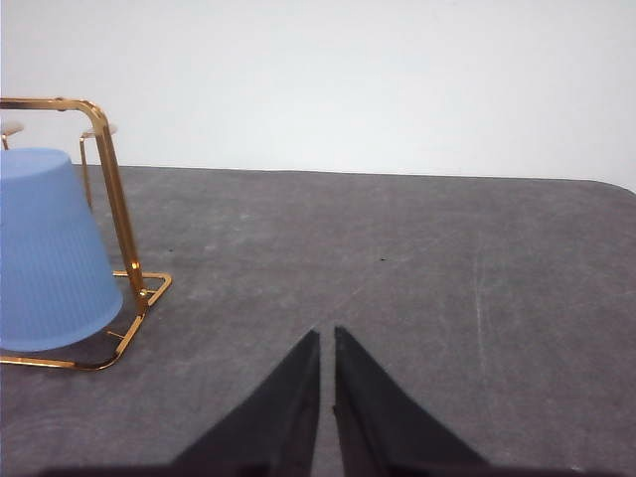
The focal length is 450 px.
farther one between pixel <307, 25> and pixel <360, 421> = pixel <307, 25>
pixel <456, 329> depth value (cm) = 36
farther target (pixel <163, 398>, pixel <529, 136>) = pixel <529, 136>
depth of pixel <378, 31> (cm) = 63
